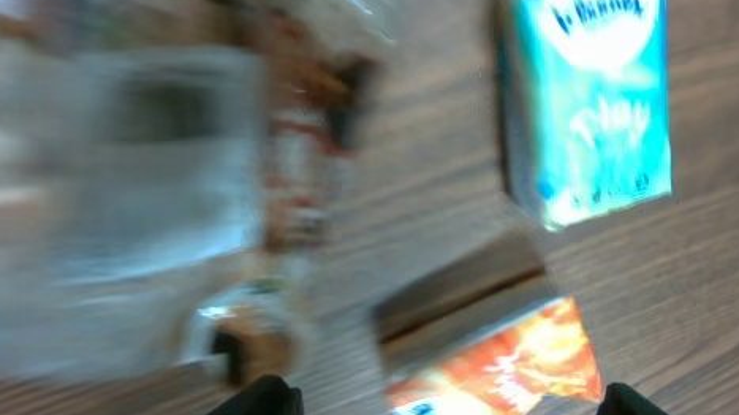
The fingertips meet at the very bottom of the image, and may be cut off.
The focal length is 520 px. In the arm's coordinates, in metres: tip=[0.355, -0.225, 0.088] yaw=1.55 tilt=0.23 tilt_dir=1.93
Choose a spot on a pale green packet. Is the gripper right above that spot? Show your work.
Pale green packet: at (581, 18)
Spot straight below the gripper: (384, 223)
Gap right in the image ≈ 0.052 m
Gap up in the image ≈ 0.068 m
Image right, in the arm's axes = (cos(yaw), sin(yaw)) = (cos(1.55), sin(1.55)) = (0.021, 1.000)
Image up, in the arm's axes = (-sin(yaw), cos(yaw)) = (-1.000, 0.021)
Move = gap right · image right + gap up · image up = 0.052 · (0.021, 1.000) + 0.068 · (-1.000, 0.021) = (-0.067, 0.053) m
Goal = tip + move = (0.355, -0.225) + (-0.067, 0.053) = (0.288, -0.172) m
Distance to move = √((-0.067)² + 0.053²) = 0.085 m
Lined up (within 0.02 m)? 0.085 ≥ 0.02, so no
